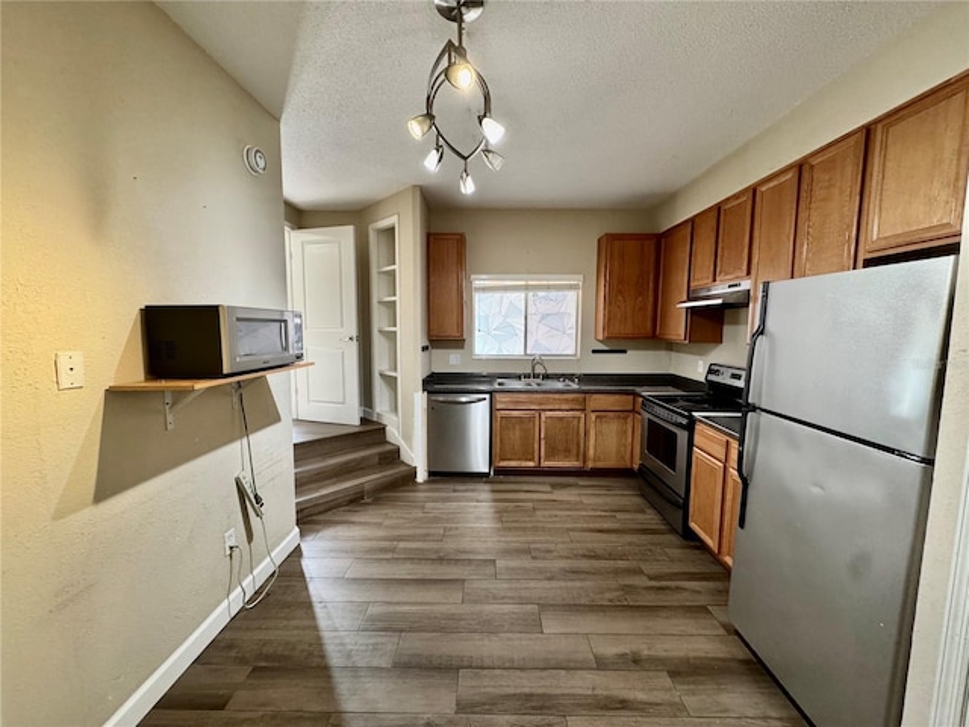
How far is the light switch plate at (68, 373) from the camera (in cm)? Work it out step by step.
Edge pixels: (69, 351), (69, 390)
True size: about 12.0 cm
Size in the image = 390 - 351 = 39 px
Focal length: about 390 px
Distance from the camera = focal length * true size / size in the image = 390 * 12.0 / 39 = 120.0 cm
